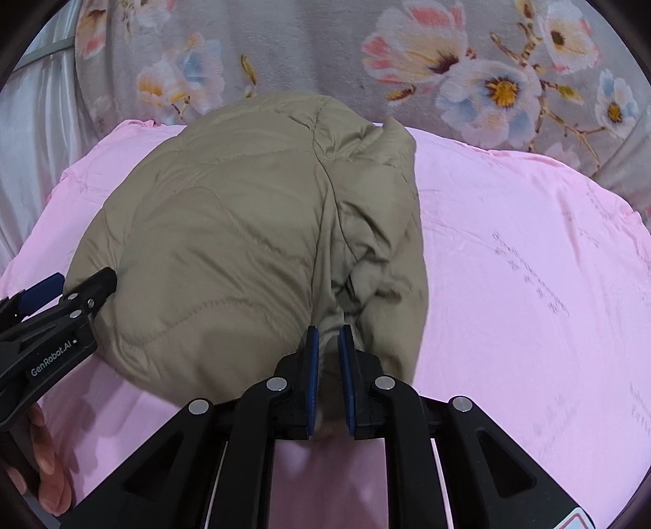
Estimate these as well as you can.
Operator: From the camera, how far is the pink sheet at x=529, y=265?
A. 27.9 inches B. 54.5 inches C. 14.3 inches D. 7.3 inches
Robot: D
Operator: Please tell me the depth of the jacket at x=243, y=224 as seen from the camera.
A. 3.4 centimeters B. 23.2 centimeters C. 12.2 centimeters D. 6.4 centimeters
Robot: C
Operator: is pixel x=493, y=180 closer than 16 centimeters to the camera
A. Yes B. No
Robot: B
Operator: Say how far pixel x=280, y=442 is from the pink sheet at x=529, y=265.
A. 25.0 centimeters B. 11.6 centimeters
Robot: A
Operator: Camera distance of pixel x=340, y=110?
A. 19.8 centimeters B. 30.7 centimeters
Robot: A
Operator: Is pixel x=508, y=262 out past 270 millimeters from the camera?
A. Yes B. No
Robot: B
